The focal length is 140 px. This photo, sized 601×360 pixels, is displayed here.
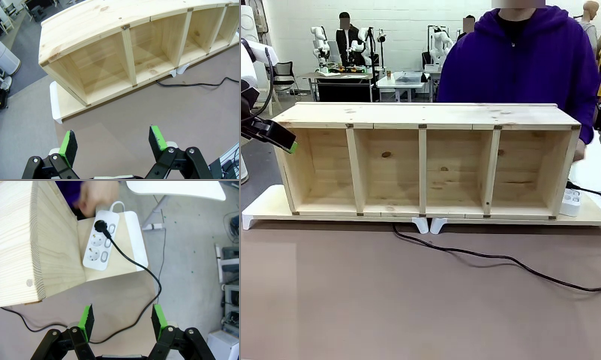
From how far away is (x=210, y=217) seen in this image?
146.4 cm

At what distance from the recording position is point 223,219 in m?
1.486

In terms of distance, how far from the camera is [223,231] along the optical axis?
1485 millimetres

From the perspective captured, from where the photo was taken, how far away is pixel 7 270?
0.114 meters

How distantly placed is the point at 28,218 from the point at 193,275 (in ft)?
5.374

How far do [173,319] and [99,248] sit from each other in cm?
138.4

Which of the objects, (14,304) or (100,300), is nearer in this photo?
(14,304)

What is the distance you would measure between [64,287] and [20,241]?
0.105m

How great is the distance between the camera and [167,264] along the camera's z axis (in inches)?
55.74

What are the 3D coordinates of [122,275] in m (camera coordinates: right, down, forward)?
(0.011, 0.006, 0.465)

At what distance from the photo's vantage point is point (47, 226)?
0.168m

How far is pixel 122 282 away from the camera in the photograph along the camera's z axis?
18.33 inches

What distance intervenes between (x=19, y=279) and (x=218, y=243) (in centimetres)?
202.4

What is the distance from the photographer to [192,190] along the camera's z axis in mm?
509

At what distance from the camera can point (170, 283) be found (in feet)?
4.647

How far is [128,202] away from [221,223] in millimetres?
1401

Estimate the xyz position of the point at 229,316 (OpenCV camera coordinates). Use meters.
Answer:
(1.449, 0.559, 1.302)

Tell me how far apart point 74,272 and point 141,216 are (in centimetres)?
130.9

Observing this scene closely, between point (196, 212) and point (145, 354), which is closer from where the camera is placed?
point (145, 354)

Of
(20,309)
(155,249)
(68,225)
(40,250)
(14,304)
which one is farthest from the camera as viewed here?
(155,249)

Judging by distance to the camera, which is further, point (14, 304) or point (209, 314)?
point (209, 314)

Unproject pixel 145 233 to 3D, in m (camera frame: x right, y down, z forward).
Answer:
(0.275, -0.433, 1.404)

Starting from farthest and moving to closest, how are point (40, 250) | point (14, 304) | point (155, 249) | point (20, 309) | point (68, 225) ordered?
point (155, 249), point (20, 309), point (68, 225), point (40, 250), point (14, 304)
